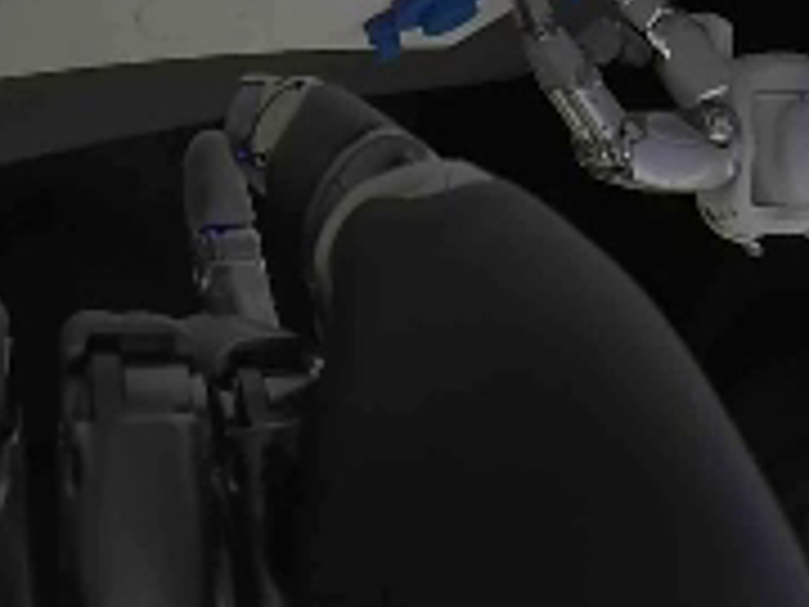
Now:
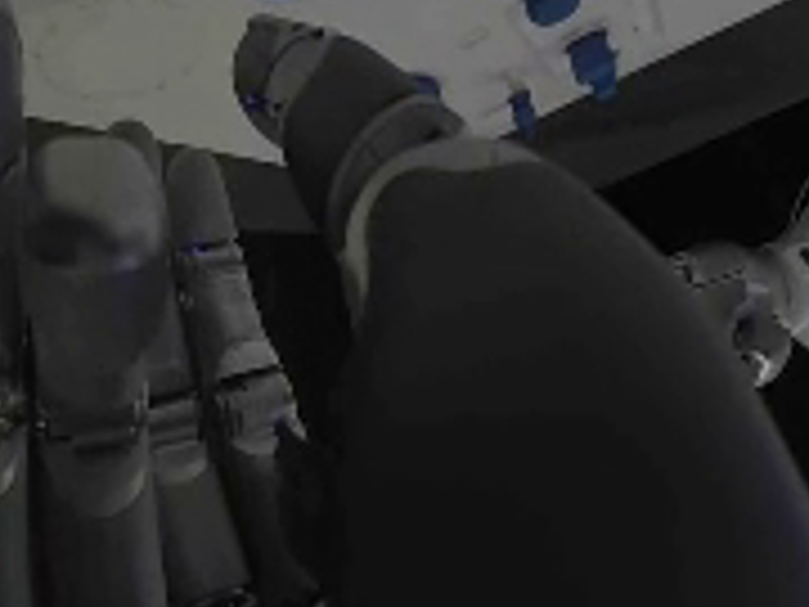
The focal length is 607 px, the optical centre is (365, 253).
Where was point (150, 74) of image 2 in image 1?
[235, 7]
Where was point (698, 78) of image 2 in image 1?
out of view
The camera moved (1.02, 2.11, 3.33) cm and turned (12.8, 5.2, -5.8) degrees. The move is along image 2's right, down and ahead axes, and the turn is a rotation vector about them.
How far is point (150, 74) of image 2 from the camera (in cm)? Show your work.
In image 1: (235, 7)
Lens distortion: too large to triangulate
Estimated depth ≈ 22.0 cm
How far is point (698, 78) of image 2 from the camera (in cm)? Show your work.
In image 1: out of view, so can't triangulate
Estimated depth ≈ 44.0 cm
